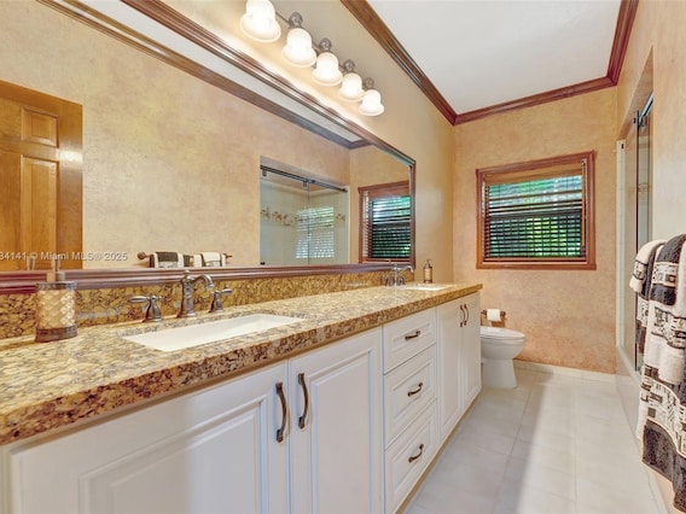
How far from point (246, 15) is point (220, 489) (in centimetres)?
157

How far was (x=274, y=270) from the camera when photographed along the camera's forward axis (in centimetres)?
150

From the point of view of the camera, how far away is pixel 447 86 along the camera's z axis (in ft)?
9.16

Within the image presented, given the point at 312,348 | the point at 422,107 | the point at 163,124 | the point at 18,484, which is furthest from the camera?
the point at 422,107

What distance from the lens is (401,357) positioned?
1310 millimetres

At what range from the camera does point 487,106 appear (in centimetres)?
309

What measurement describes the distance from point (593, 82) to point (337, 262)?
2.64m

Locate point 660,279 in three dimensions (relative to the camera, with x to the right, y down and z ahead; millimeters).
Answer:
(862, 60, 864)

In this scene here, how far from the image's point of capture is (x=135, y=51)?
3.46 feet

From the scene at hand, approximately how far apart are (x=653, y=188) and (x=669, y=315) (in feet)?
3.65

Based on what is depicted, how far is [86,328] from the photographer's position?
3.07 ft

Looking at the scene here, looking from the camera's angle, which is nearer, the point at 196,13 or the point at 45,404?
the point at 45,404

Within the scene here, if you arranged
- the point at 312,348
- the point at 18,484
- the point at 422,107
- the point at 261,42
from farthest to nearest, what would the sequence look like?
the point at 422,107, the point at 261,42, the point at 312,348, the point at 18,484

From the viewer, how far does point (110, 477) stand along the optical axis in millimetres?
544

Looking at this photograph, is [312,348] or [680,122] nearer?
[312,348]

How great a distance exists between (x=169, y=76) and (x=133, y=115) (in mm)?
207

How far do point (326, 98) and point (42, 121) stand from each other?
1255mm

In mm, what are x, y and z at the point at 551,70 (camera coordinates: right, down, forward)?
(1634, -1460, 2529)

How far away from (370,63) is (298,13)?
27.0 inches

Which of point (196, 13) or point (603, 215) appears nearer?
point (196, 13)

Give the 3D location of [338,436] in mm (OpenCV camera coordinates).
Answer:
(-10, 530, 987)

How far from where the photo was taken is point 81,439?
52 cm

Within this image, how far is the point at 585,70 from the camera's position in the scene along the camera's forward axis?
98.9 inches
